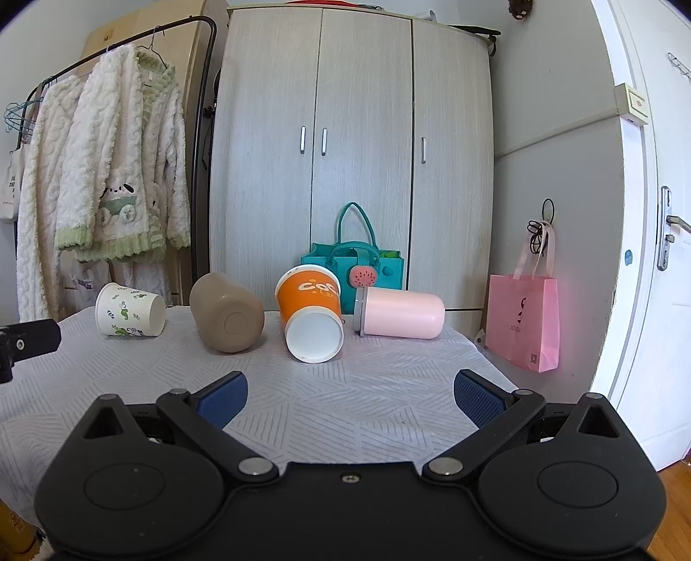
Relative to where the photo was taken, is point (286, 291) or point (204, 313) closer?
point (204, 313)

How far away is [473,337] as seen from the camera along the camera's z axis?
4.107ft

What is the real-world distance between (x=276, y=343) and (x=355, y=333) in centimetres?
10.7

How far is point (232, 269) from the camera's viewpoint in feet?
3.435

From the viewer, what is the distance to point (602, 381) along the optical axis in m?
0.611

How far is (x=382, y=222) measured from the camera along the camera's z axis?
1.086 metres

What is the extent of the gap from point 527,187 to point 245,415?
110.0 centimetres

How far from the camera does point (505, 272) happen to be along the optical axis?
1.096 metres

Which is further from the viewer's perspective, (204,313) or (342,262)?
(342,262)

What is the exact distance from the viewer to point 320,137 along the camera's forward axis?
0.985m

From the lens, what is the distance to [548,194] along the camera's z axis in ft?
2.681

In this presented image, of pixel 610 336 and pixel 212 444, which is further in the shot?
pixel 610 336

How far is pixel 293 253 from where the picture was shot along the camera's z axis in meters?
1.065

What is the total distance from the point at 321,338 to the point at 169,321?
0.783ft

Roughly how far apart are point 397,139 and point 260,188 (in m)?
0.503

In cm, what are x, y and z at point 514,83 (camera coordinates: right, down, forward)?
(63.1, -83.2, 89.6)

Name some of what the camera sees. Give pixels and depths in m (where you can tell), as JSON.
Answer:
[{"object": "white door", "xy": [654, 345]}, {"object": "pink paper bag", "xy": [525, 322], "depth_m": 0.836}, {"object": "orange paper cup", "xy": [310, 312], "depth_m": 0.312}, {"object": "grey wardrobe", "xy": [354, 143], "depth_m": 1.006}, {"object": "teal felt bag", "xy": [354, 270], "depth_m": 0.886}, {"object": "tan cup", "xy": [227, 318], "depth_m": 0.314}]

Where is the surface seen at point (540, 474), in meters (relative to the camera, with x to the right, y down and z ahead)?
(0.037, 0.034, 0.048)
